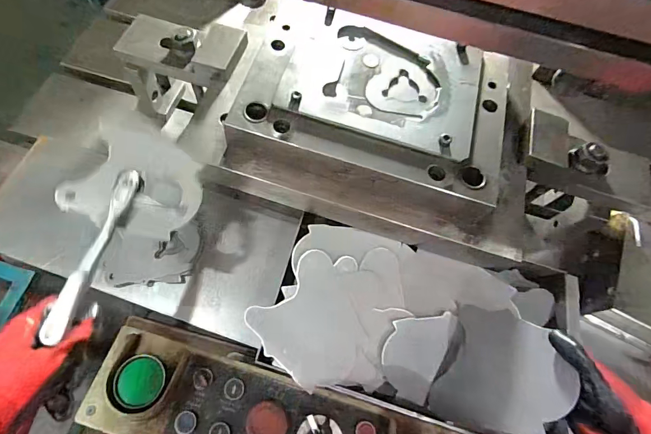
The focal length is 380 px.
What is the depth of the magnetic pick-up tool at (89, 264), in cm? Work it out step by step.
Edges: (135, 171), (45, 346)
Physical size across the line of sight ≈ 18.6 cm
Apparent size = √((135 − 45)² + (346 − 171)²) = 197 px
Depth = focal length × physical size ÷ apparent size = 380 × 18.6 ÷ 197 = 35.9 cm
